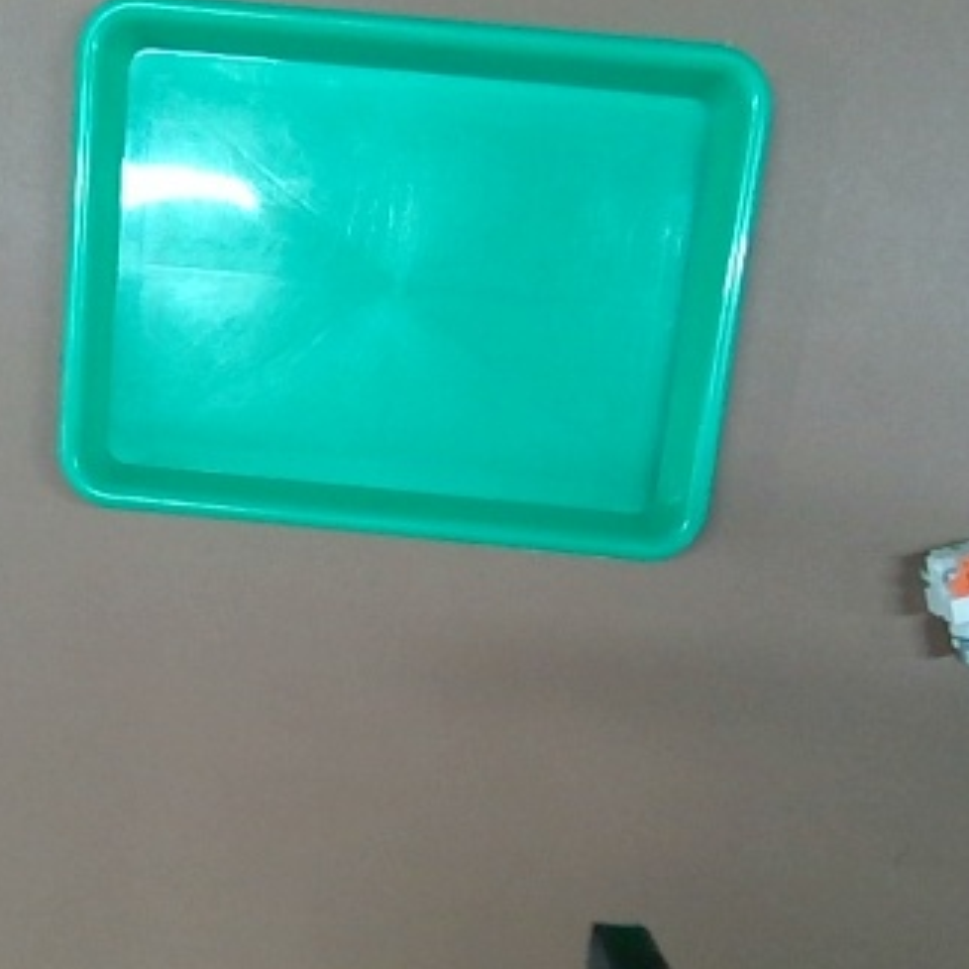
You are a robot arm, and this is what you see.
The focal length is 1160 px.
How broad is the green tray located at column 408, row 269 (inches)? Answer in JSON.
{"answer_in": 13.2}
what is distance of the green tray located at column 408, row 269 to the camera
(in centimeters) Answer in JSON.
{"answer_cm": 59.8}
